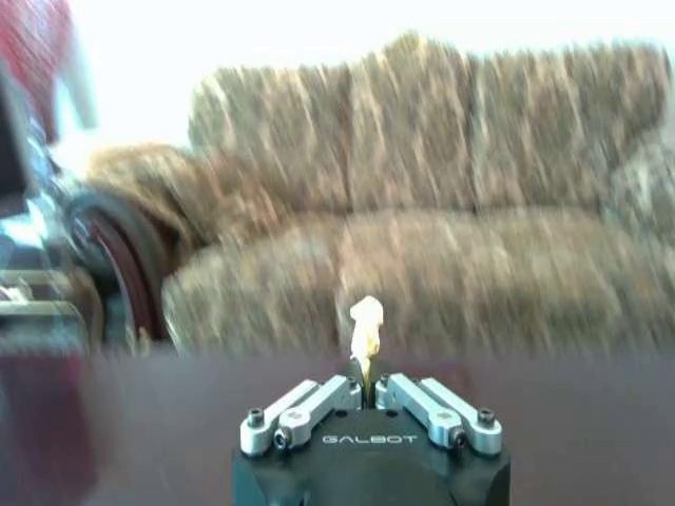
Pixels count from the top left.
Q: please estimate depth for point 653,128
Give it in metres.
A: I'd estimate 1.391 metres.
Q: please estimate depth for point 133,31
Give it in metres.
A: I'd estimate 1.769 metres.
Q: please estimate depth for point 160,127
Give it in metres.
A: I'd estimate 1.881 metres.
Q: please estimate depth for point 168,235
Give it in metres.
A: I'd estimate 1.105 metres.
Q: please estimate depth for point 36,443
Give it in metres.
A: I'd estimate 0.499 metres.
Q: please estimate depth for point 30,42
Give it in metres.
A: I'd estimate 1.673 metres.
